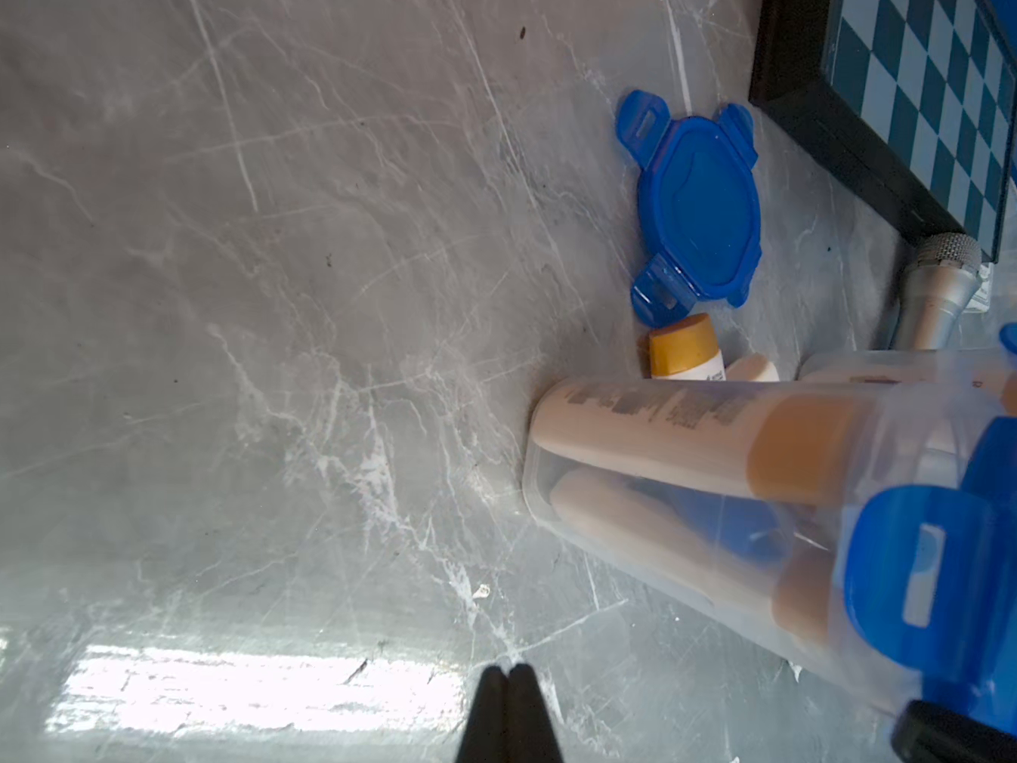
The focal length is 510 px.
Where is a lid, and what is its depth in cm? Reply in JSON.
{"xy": [680, 344], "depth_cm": 24.1}
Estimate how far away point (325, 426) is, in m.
0.174
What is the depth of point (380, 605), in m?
0.189
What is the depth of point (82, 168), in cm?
13.4
